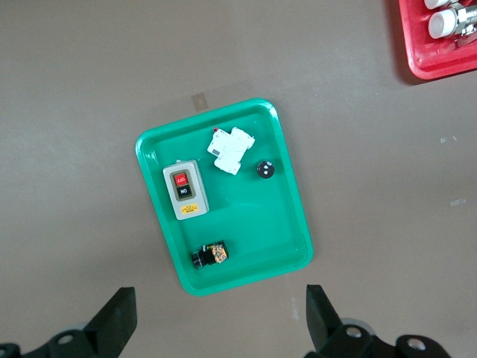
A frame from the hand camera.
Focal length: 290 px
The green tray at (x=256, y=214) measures 10.2 inches across.
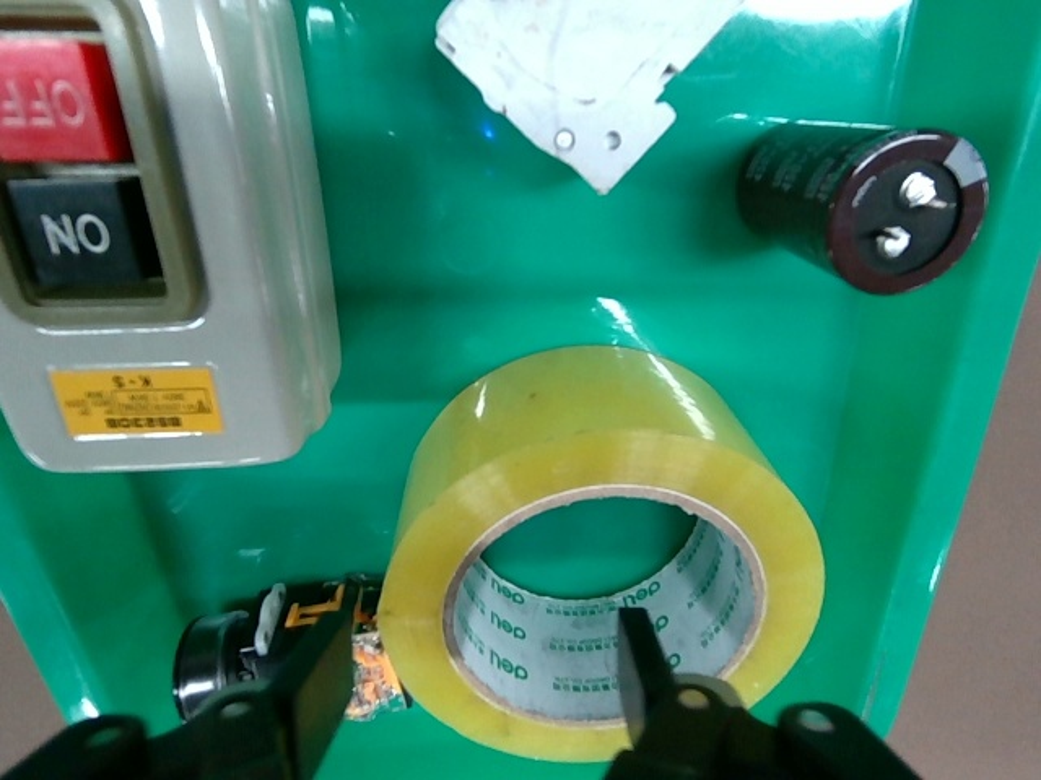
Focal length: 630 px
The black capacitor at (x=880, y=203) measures 1.2 inches across.
